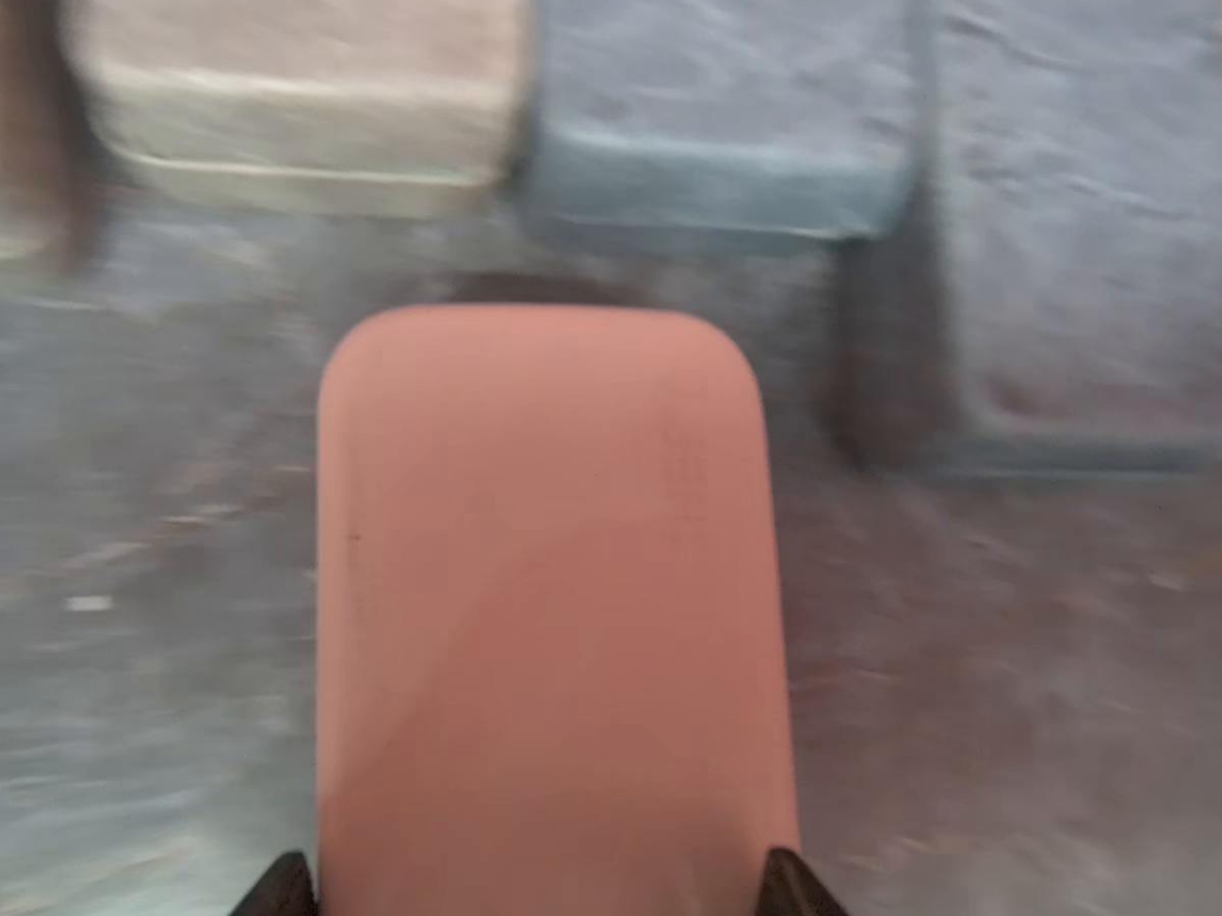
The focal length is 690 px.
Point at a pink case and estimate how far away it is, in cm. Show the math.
Pixel: (554, 648)
Endpoints: (318, 717), (788, 717)
Size in pixels = 788 - 318 = 470 px
Physical size ≈ 6.6 cm
Distance from the camera = focal length * physical size / size in pixels = 690 * 6.6 / 470 = 9.7 cm
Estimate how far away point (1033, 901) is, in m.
0.134
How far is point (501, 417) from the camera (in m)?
0.099
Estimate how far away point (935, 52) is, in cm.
11.4
